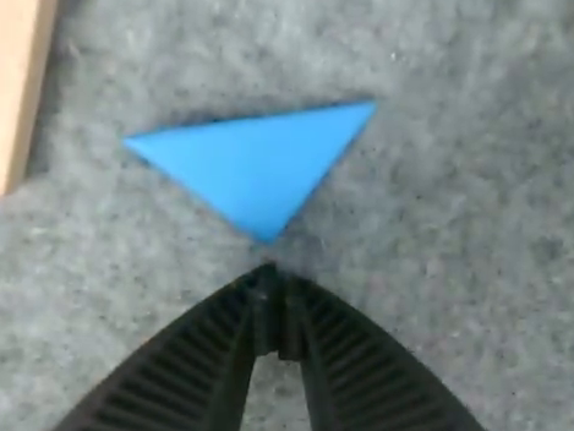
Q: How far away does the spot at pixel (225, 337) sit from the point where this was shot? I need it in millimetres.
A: It's roughly 102 millimetres from the lens.
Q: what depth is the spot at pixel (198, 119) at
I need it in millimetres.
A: Roughly 112 millimetres.
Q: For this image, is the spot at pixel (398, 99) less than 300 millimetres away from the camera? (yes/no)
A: Yes
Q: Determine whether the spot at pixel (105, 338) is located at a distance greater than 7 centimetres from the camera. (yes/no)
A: Yes
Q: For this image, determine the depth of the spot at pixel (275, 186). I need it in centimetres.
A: 10.7 centimetres, roughly.
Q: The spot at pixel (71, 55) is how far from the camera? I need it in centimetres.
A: Maybe 10.8 centimetres.
